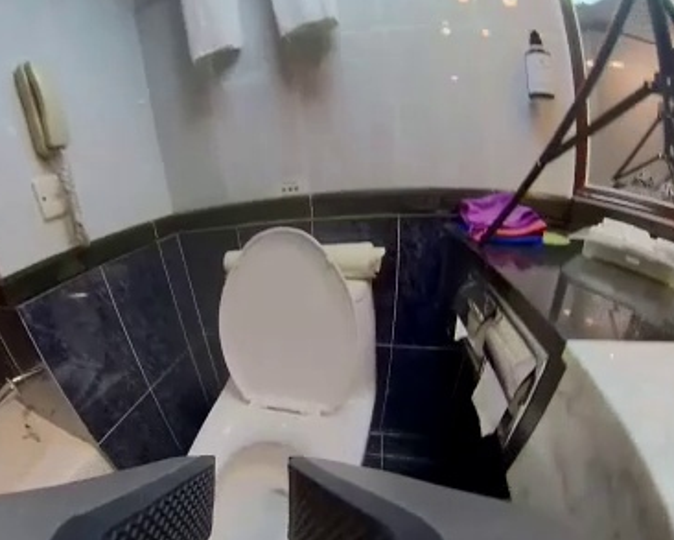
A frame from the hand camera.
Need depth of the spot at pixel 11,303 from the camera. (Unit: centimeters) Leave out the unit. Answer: 29.2
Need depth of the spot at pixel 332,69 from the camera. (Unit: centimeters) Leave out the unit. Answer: 65.6
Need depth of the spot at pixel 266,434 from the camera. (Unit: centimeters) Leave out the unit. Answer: 58.1
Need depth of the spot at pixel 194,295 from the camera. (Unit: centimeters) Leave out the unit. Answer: 91.8
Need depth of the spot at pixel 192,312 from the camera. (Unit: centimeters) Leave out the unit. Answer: 90.7
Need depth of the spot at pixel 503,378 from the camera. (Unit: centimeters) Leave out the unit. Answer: 38.6
